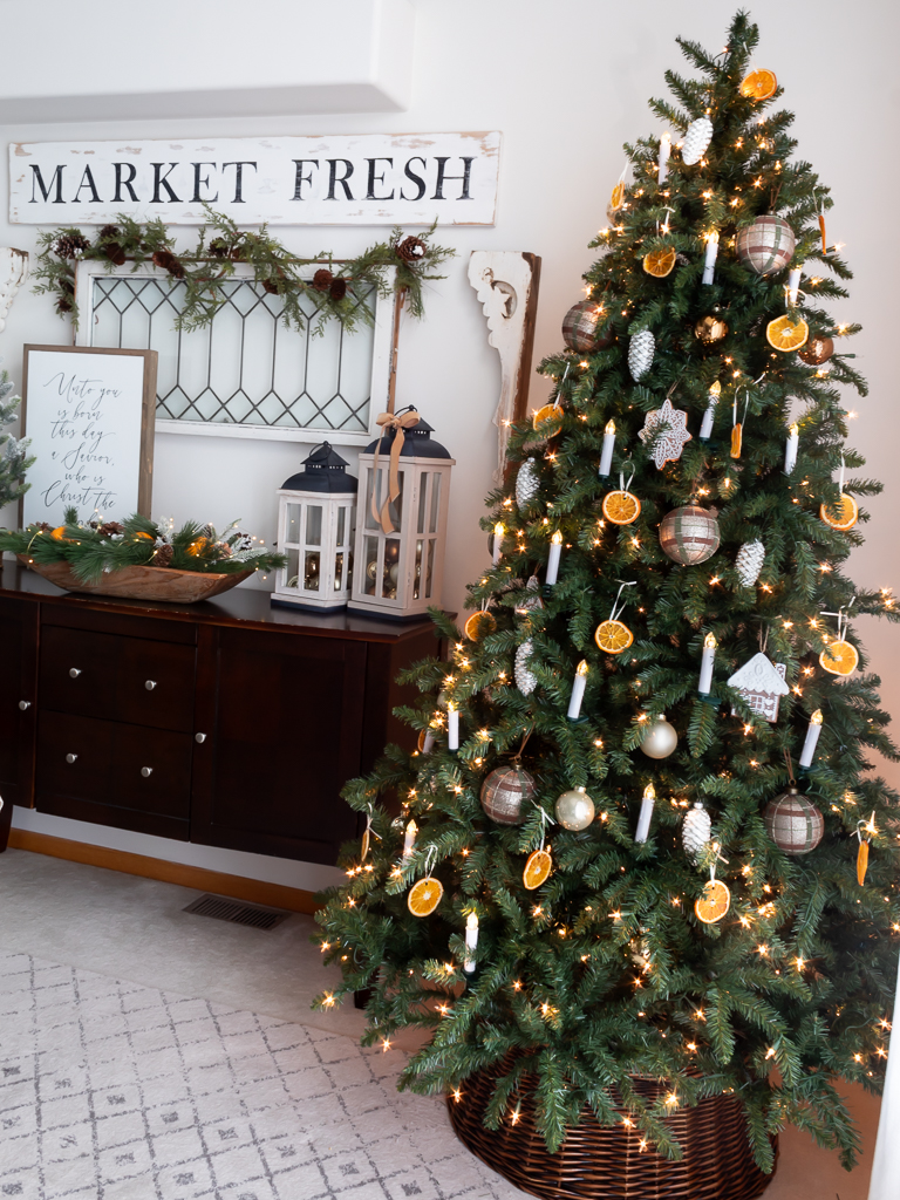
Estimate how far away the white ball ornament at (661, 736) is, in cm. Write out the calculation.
Edge pixels: (671, 724), (645, 754)
Physical span ≈ 6.4 cm
Span in the image = sqrt((671 - 645)^2 + (754 - 724)^2) = 40 px
Focal length ≈ 970 px
Distance from the camera = focal length * physical span / span in the image = 970 * 6.4 / 40 = 155.2 cm
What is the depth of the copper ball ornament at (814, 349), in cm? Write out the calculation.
Edge pixels: (799, 350), (834, 350)
Physical span ≈ 6.2 cm
Span in the image = 834 - 799 = 35 px
Distance from the camera = focal length * physical span / span in the image = 970 * 6.2 / 35 = 171.8 cm
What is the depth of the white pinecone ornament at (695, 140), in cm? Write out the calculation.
Edge pixels: (707, 117), (686, 164)
Physical span ≈ 8.9 cm
Span in the image = sqrt((707 - 686)^2 + (164 - 117)^2) = 51 px
Distance from the camera = focal length * physical span / span in the image = 970 * 8.9 / 51 = 169.3 cm
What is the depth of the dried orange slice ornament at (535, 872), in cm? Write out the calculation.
Edge pixels: (543, 849), (529, 889)
Physical span ≈ 7.1 cm
Span in the image = sqrt((543 - 529)^2 + (889 - 849)^2) = 42 px
Distance from the camera = focal length * physical span / span in the image = 970 * 7.1 / 42 = 164.0 cm
